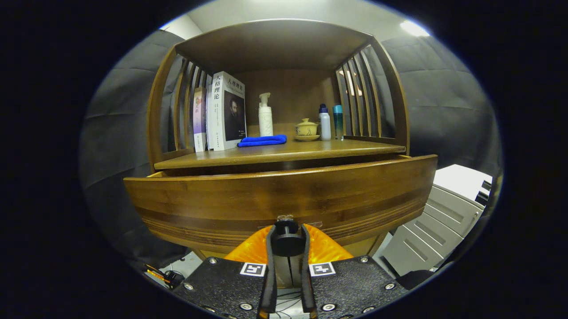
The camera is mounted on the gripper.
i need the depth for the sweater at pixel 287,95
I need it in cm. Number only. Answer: No sweater in this image
Locate any drawer and estimate the distance from the camera (cm). Answer: 284,199, 14.8 centimeters
how far is the point at 238,106 from the point at 229,218 in real life
I need it in cm. Number only. Answer: 41.4
